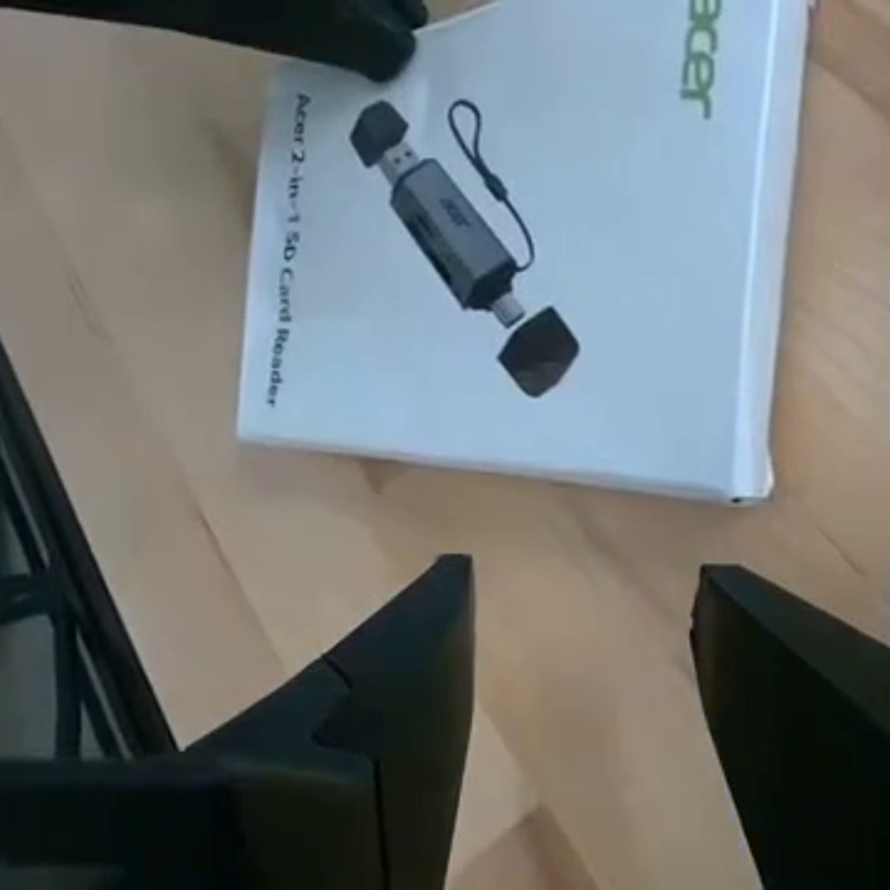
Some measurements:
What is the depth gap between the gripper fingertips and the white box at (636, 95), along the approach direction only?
About 4.2cm along the axis.
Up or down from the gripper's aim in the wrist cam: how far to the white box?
Move 6.3cm up.
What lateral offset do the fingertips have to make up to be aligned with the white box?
Just about 0.8cm right.
